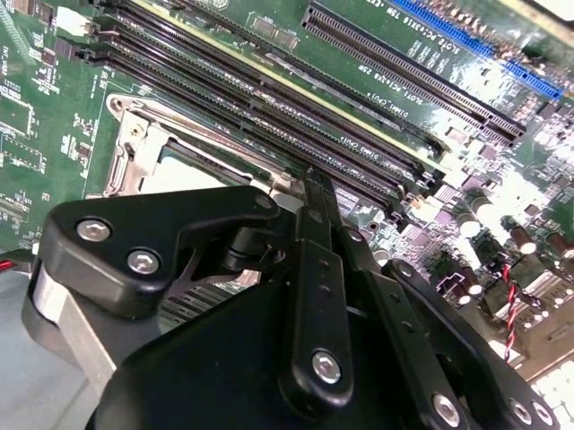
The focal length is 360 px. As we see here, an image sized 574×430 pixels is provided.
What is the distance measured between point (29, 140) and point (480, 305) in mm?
232

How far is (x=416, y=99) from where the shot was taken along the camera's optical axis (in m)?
0.134

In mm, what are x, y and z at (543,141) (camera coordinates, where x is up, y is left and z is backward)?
(28, -100, -136)

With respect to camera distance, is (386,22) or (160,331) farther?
(386,22)

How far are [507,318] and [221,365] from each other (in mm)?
150

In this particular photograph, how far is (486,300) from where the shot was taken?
170 mm

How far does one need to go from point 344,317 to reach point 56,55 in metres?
0.156

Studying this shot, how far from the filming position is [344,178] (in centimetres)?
15.2

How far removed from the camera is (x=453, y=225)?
6.24 inches

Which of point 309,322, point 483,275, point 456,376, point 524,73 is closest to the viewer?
point 309,322

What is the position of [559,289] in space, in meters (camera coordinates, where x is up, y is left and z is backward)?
(-0.033, -0.116, -0.150)

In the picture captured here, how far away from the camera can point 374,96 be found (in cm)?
13.6

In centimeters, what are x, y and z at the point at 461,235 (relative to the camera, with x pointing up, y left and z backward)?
(-1.0, -8.0, -16.1)

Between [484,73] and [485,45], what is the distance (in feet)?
0.055

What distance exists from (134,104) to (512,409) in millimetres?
161

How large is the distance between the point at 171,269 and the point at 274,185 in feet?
0.296

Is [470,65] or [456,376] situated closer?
[456,376]

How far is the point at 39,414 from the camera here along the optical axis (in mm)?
157

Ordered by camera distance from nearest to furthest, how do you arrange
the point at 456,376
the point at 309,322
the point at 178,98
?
the point at 309,322 → the point at 456,376 → the point at 178,98

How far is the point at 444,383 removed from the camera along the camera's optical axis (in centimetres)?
7.1

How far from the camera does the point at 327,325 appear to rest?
0.073 m

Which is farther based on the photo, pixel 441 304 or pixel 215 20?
pixel 215 20

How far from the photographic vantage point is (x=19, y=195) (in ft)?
0.609
